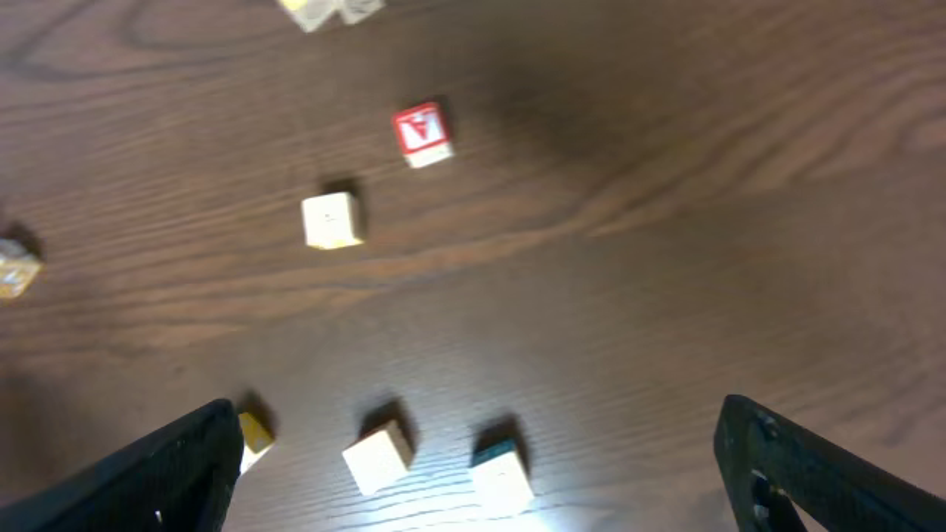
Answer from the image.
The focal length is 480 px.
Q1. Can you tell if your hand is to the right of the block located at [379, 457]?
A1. yes

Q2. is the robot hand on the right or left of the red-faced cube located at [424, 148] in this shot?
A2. right

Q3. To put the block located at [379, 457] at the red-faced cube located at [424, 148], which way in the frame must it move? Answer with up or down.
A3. up

